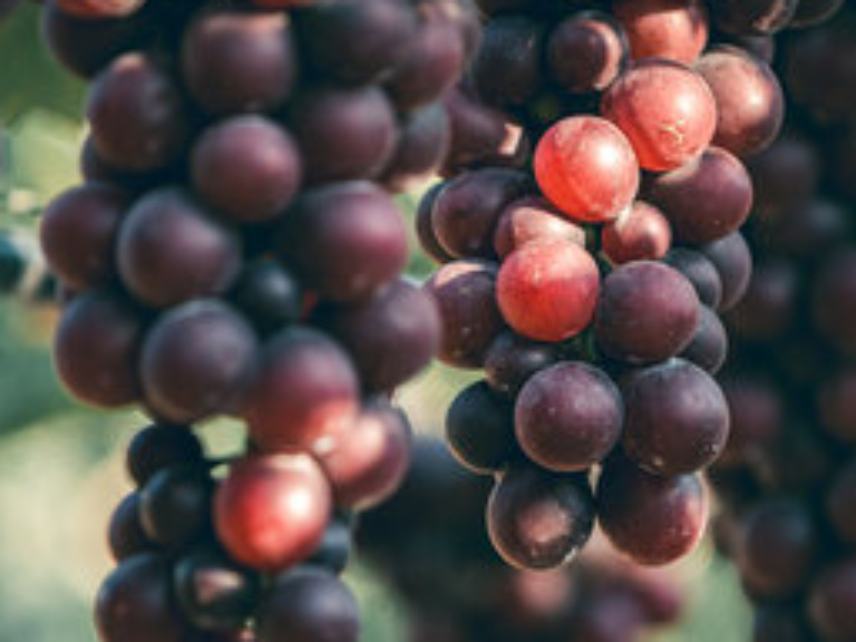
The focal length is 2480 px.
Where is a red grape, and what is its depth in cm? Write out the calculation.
Pixel: (272, 509)
Opposite edges: (232, 556), (312, 459)
Size in pixels = sqrt((312 - 232)**2 + (556 - 459)**2) = 126 px
True size ~ 1.8 cm
Depth = focal length * true size / size in pixels = 2480 * 1.8 / 126 = 35.4 cm
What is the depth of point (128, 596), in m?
0.364
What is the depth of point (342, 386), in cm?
35.0
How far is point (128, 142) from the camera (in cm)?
35.6
